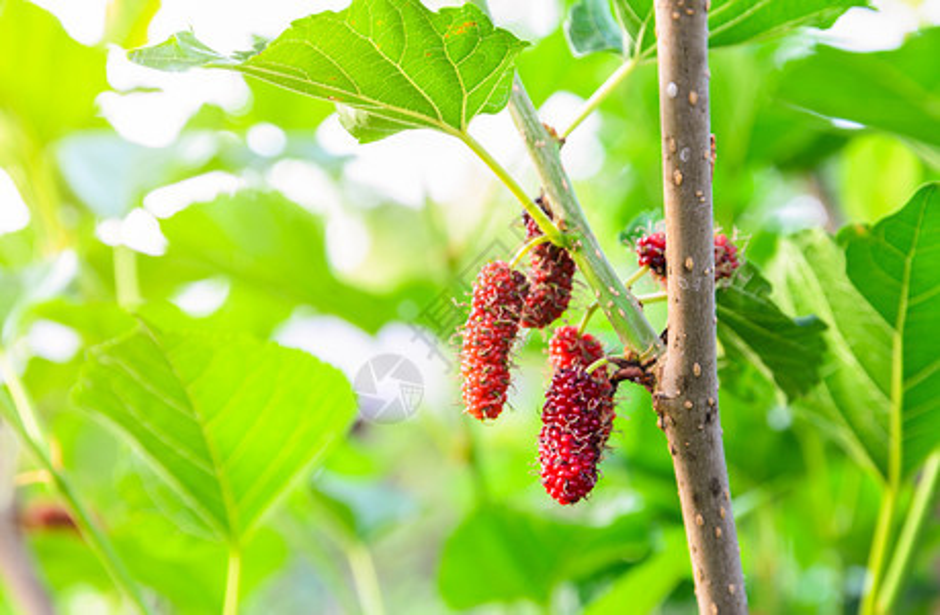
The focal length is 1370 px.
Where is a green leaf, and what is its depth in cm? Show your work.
Pixel: (218, 415)
Opposite edges: (82, 372), (326, 447)
Size in the image = √((326 - 82)² + (447 - 372)²) = 255 px
True size ≈ 6.9 cm
Distance from the camera = focal length × true size / size in the image = 1370 × 6.9 / 255 = 37.1 cm
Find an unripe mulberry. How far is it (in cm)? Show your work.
Pixel: (490, 339)
Opposite edges: (480, 419), (502, 263)
Size in the image = √((502 - 480)² + (419 - 263)²) = 158 px
True size ≈ 3.1 cm
Distance from the camera = focal length × true size / size in the image = 1370 × 3.1 / 158 = 26.9 cm
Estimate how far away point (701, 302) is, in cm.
23.1
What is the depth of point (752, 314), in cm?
29.2
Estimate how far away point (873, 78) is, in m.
0.427
